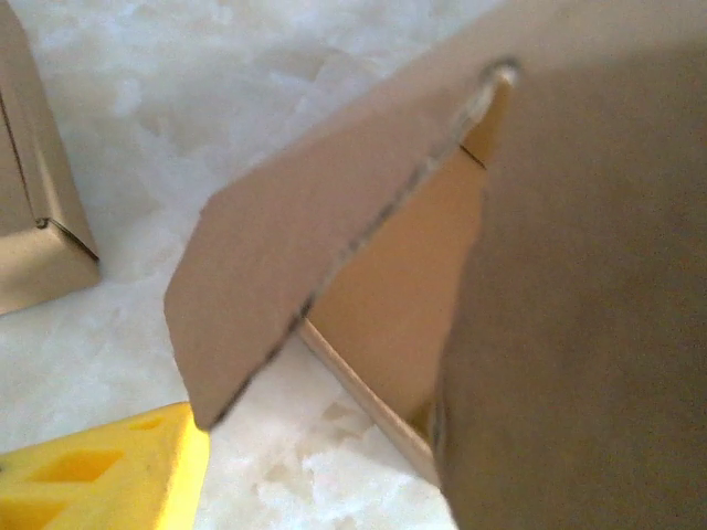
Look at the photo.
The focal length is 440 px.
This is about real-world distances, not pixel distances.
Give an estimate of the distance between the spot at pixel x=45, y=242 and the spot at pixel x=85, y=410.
I'd say 7.5 cm.
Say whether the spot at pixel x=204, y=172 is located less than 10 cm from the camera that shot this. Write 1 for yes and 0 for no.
0
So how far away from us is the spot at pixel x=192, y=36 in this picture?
Around 25.8 cm.
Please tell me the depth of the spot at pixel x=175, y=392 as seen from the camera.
About 19.6 cm.
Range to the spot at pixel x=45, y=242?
It's about 16.6 cm away.
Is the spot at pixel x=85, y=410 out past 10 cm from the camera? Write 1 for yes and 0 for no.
1
